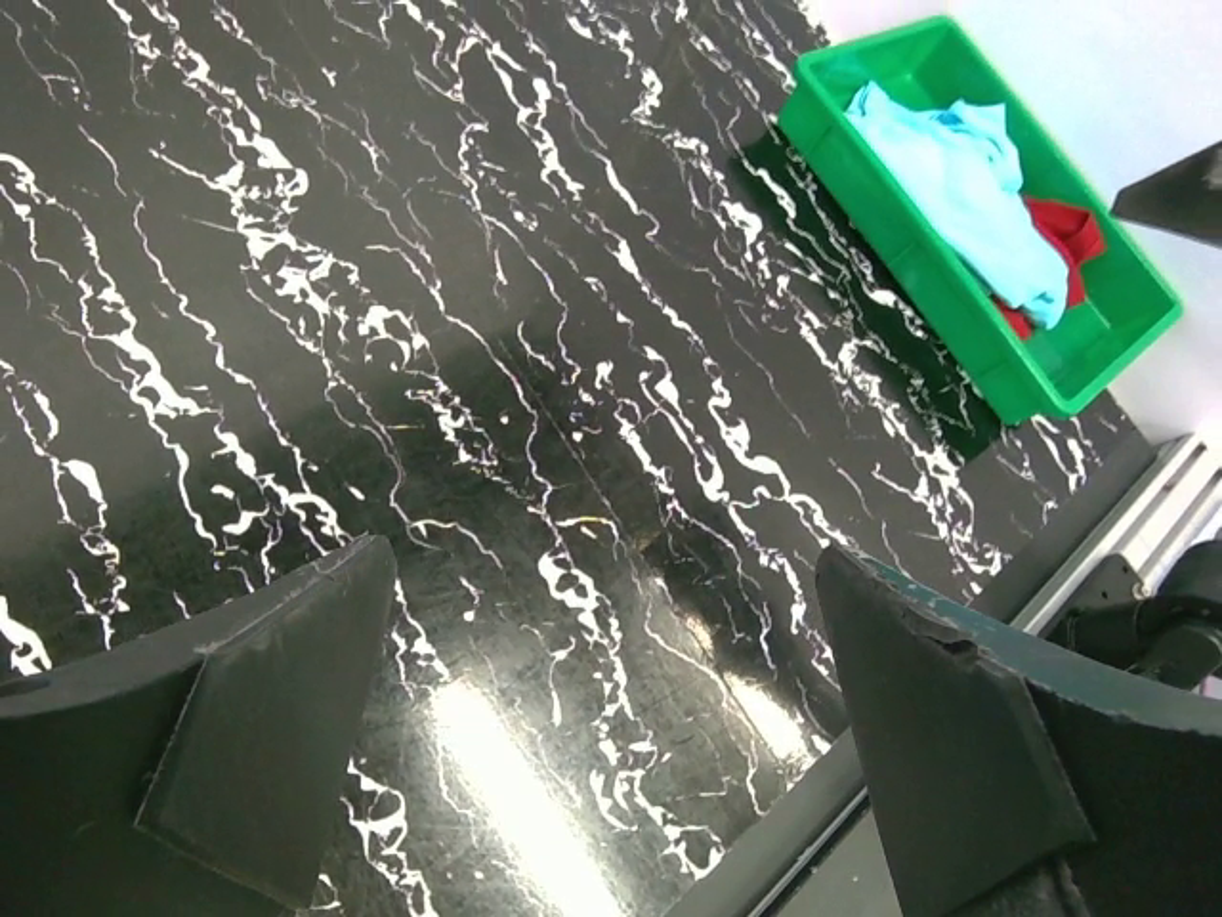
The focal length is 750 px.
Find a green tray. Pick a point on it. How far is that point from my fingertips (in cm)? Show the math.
Where the fingertips would meet: at (604, 562), depth ~ 14.9 cm
Green tray: at (930, 67), depth ~ 75.9 cm
Forward = object depth - fingertip depth = 75.9 - 14.9 = 61.0 cm
Right of the fingertips ~ 32.8 cm
Down from the fingertips ~ -42.9 cm
Straight-line distance = sqrt(forward**2 + right**2 + down**2) = sqrt(61.0**2 + 32.8**2 + (-42.9)**2) = 81.5 cm
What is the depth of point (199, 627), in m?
0.095
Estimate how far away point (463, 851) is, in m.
0.381
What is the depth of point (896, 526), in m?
0.558
